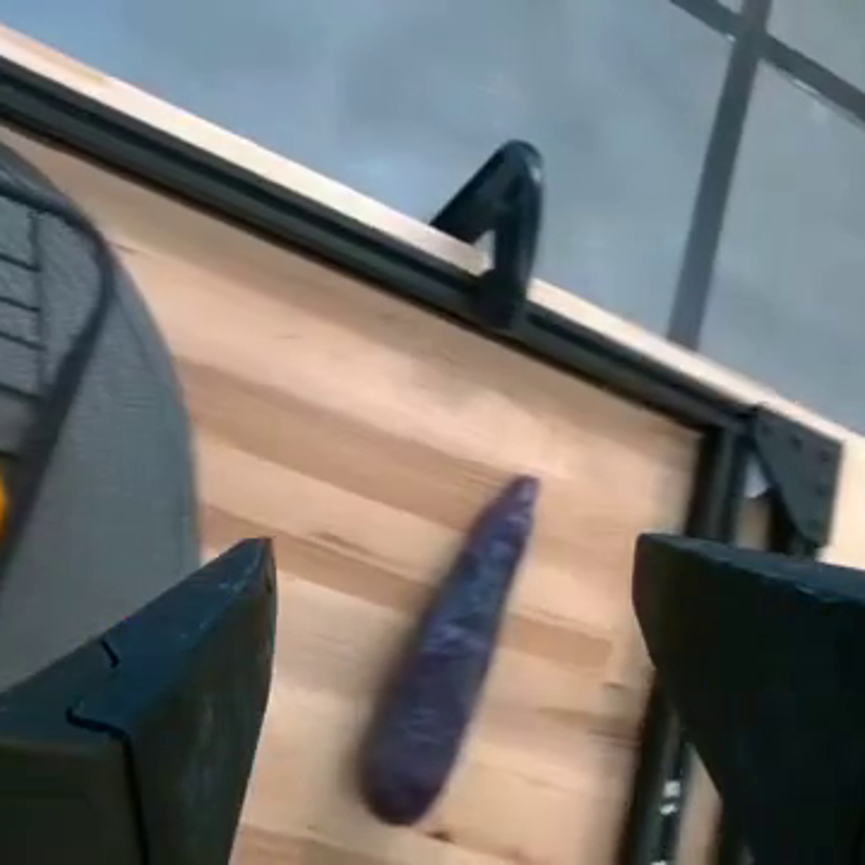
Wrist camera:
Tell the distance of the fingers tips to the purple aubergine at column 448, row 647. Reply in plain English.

Estimated at 23.3 centimetres.

